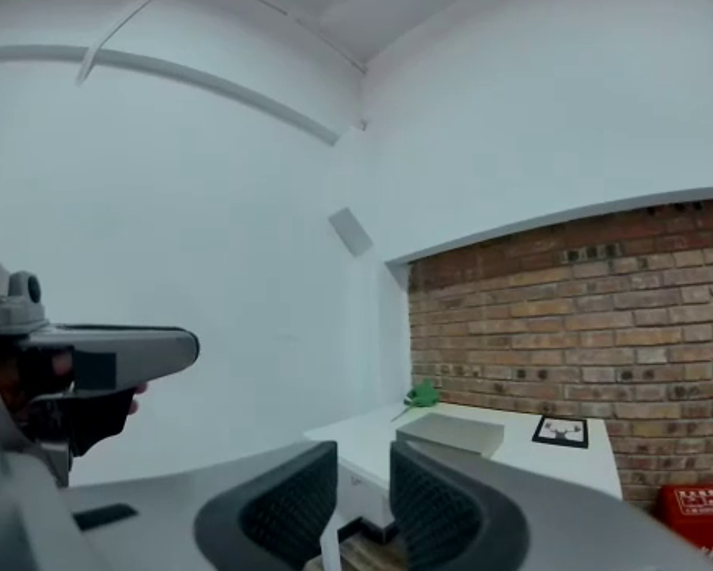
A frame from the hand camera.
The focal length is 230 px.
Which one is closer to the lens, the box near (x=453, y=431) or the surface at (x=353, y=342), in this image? the box near (x=453, y=431)
